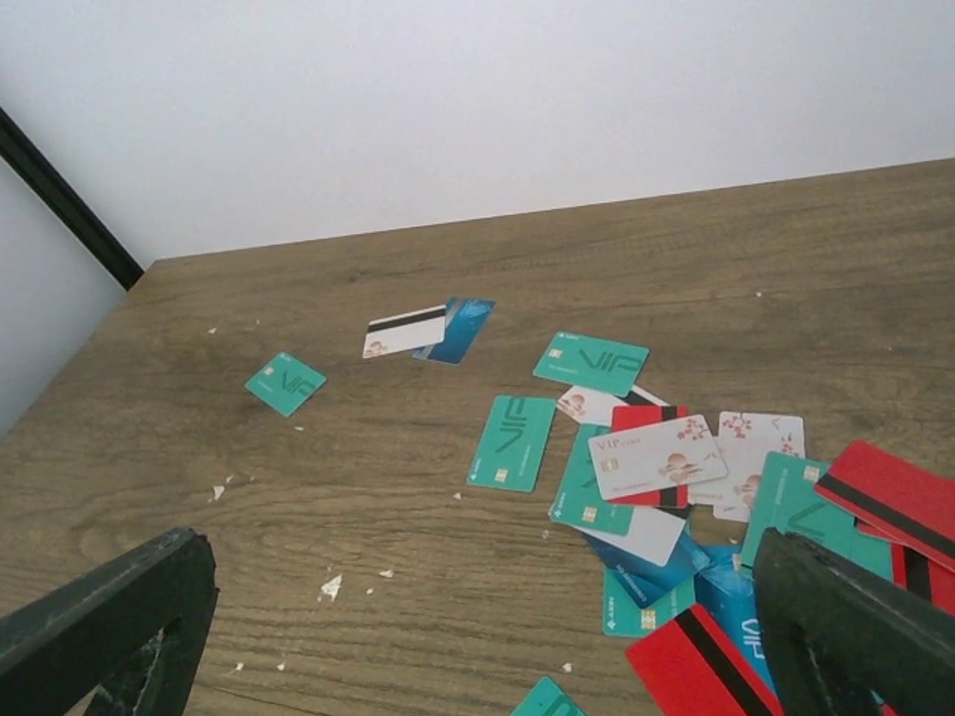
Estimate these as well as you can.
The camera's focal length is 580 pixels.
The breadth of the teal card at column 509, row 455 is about 2 inches.
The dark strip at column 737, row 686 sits 12 inches from the camera.
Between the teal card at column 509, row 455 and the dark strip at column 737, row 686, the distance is 8 inches.
